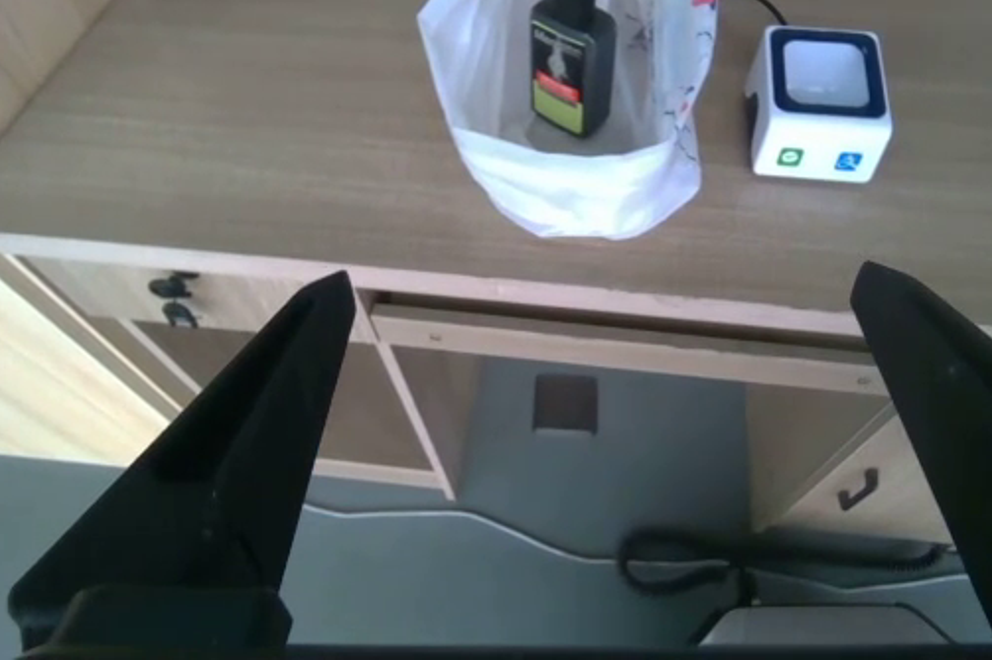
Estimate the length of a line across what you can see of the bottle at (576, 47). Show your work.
Actual size ≈ 6.1 cm
Opposite edges: (533, 47), (614, 47)
Apparent size = 614 − 533 = 81 px
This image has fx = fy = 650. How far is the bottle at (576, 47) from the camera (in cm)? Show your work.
Depth = focal length × actual size / apparent size = 650 × 6.1 / 81 = 49.0 cm
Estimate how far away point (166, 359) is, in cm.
71.4
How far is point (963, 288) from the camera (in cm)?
46.5
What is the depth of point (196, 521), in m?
0.076
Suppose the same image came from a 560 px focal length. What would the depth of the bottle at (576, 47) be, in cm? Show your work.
Depth = focal length × actual size / apparent size = 560 × 6.1 / 81 = 42.2 cm
